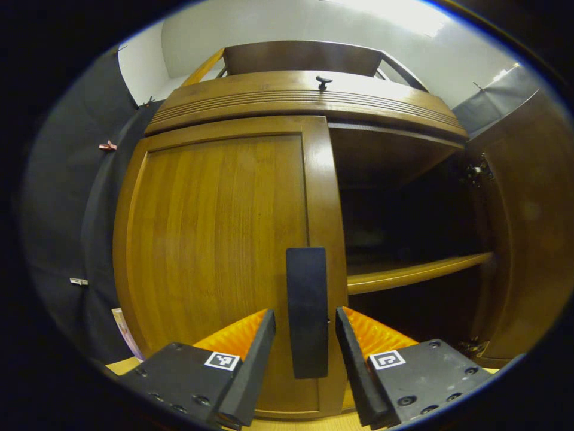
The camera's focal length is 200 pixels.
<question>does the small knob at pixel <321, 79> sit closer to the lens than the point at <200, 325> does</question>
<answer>No.</answer>
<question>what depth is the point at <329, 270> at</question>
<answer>16.4 centimeters.</answer>
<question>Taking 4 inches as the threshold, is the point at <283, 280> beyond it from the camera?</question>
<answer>Yes.</answer>
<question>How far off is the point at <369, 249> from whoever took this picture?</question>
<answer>51.7 centimeters.</answer>
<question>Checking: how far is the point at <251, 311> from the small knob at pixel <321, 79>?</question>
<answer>34.7 centimeters.</answer>
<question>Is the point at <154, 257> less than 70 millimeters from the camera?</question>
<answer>No.</answer>
